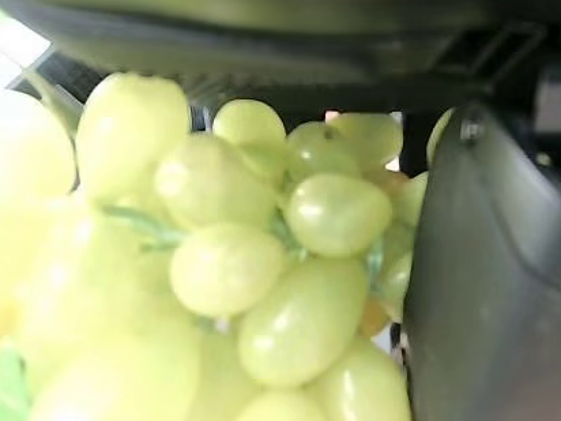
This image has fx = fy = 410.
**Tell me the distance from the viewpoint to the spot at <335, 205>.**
Its depth is about 80 mm.

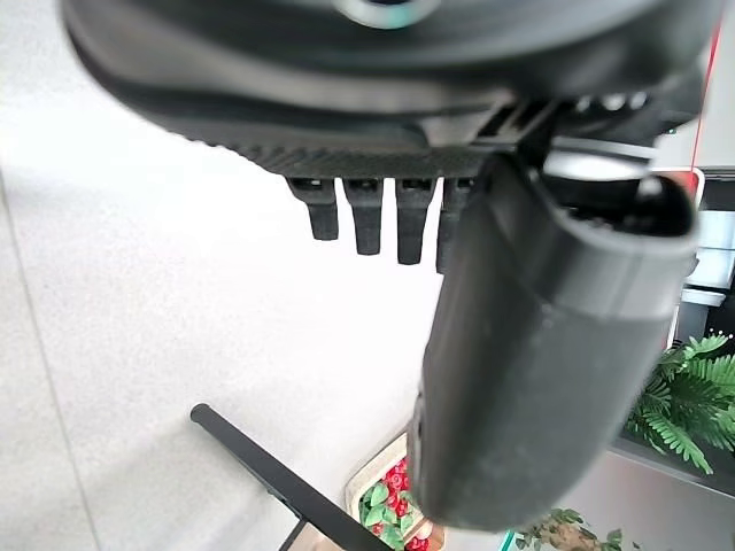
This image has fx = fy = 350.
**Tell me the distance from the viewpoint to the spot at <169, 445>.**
Its depth is about 567 mm.

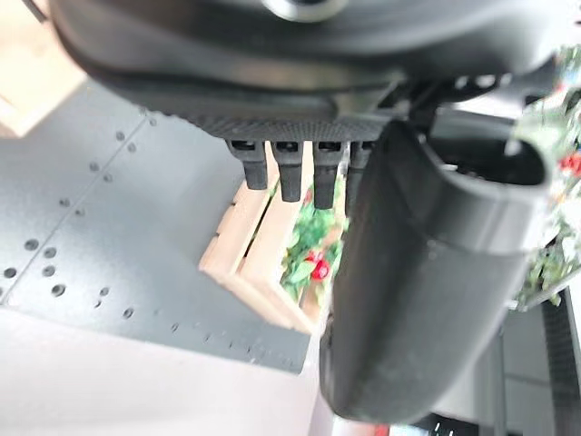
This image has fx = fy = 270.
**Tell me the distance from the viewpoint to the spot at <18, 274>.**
Its depth is about 237 mm.

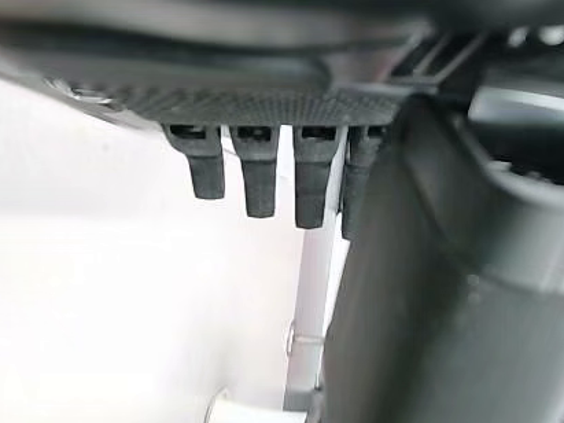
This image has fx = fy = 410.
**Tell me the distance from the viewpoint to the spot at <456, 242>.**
Its depth is about 52 mm.

